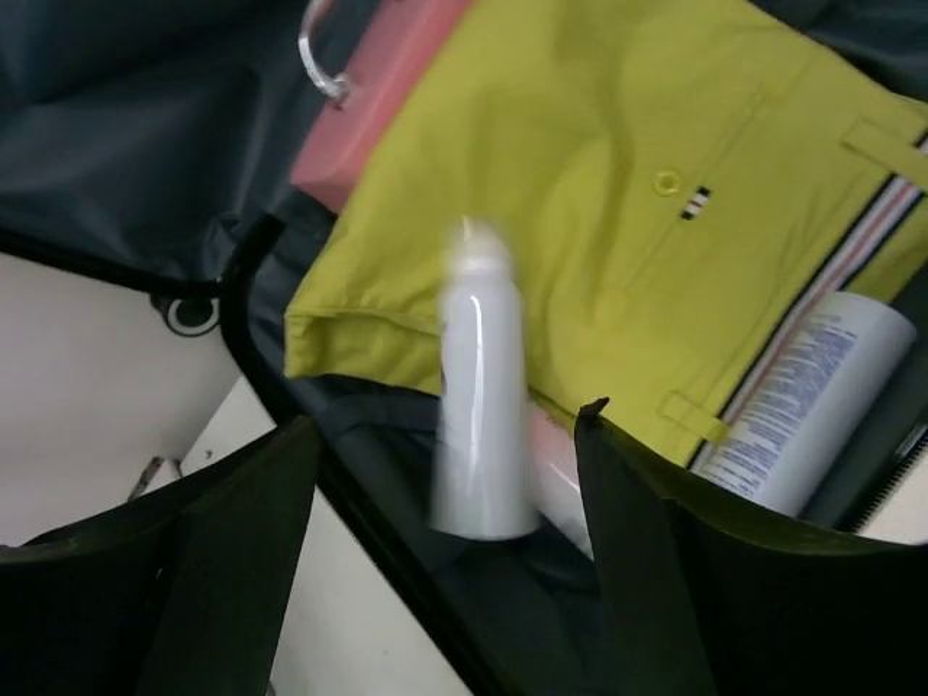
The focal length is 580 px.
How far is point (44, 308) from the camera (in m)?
0.507
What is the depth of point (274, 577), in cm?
11.5
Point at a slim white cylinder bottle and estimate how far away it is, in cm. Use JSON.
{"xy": [483, 392], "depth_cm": 30.4}
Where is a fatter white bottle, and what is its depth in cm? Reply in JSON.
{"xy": [812, 406], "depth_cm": 25.2}
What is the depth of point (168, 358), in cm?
60.4
